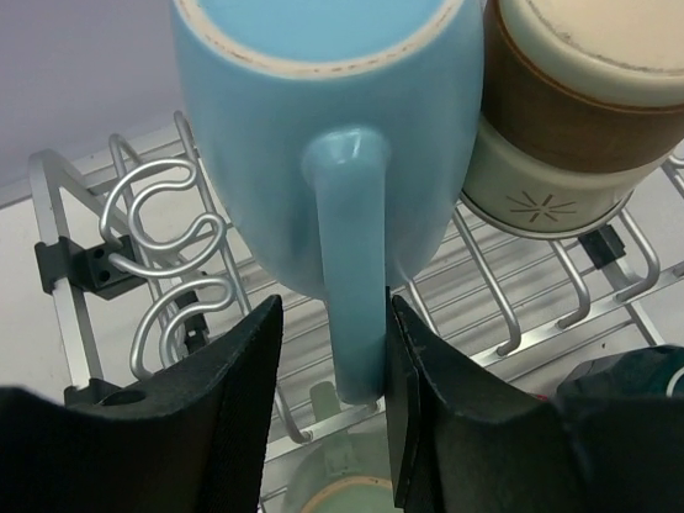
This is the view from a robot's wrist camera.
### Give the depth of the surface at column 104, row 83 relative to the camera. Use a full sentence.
Seen from the camera, the surface at column 104, row 83 lies at a depth of 42 centimeters.

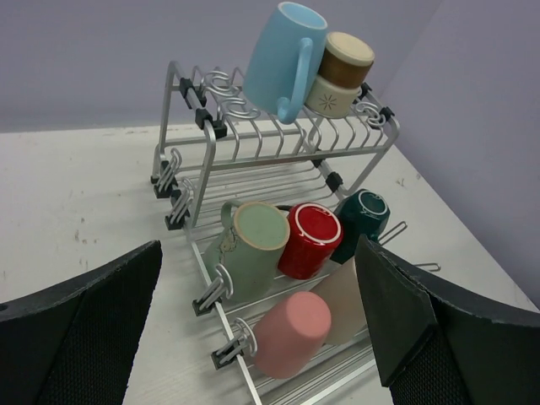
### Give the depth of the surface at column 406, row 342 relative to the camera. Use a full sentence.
Seen from the camera, the surface at column 406, row 342 lies at a depth of 10 centimeters.

